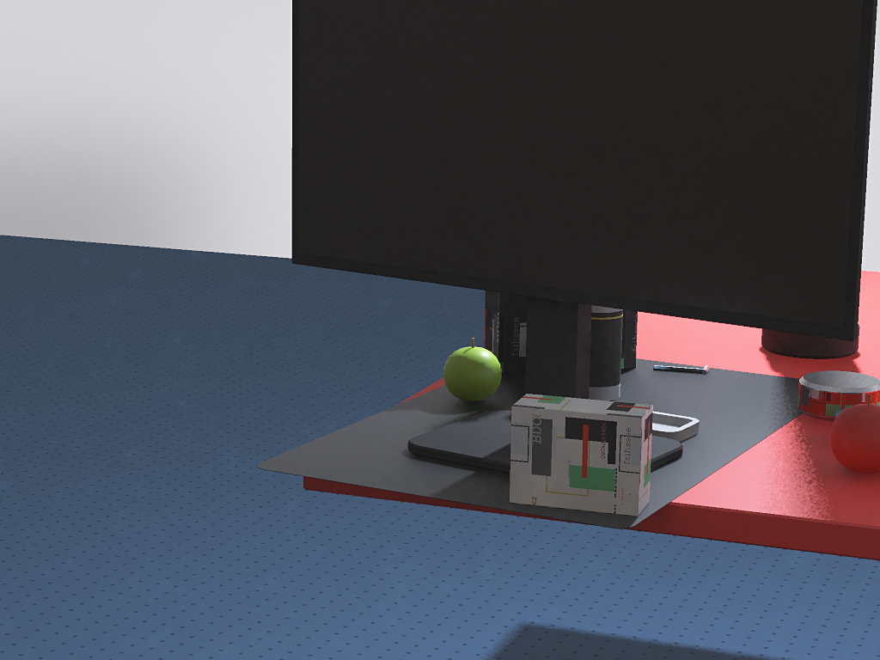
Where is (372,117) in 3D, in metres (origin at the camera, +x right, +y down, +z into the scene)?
(-0.065, -0.204, 1.898)

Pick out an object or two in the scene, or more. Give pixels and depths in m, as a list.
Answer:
- hex key (681, 369): 2.189 m
- box (581, 454): 1.661 m

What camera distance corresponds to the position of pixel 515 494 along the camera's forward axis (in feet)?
5.53

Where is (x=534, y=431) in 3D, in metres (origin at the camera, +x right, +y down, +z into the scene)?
(0.080, 0.086, 1.670)

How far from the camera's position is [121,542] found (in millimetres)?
3808

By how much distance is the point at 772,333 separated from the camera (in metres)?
2.29

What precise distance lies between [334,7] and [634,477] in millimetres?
566

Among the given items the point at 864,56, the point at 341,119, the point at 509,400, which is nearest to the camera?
the point at 864,56

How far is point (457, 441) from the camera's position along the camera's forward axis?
184.8 centimetres

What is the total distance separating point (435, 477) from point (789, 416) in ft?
1.42

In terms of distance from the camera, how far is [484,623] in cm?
340.3

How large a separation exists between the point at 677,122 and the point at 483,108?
0.20 metres

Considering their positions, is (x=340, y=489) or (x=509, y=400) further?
(x=509, y=400)

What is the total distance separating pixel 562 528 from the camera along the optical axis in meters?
3.94

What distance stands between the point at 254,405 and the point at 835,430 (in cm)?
321.0

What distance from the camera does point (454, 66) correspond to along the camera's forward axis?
1.84m

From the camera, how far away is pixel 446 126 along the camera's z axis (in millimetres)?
1851

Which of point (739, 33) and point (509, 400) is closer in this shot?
point (739, 33)
